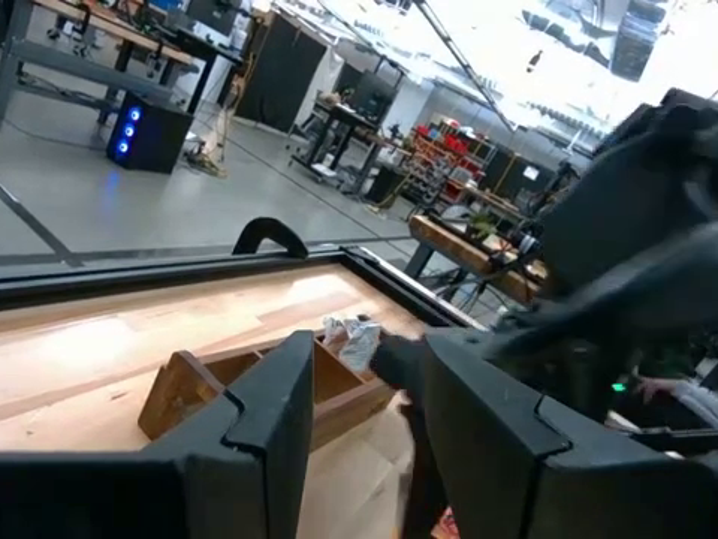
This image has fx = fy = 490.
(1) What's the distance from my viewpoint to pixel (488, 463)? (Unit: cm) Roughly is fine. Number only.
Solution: 8
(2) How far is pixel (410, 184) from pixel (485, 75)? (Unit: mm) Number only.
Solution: 1247
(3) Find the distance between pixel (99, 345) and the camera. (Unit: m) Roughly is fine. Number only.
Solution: 0.37
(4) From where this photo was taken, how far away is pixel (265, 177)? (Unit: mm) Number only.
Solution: 4303
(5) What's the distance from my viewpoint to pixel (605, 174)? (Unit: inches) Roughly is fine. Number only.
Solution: 8
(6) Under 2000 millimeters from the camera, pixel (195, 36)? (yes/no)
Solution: No.
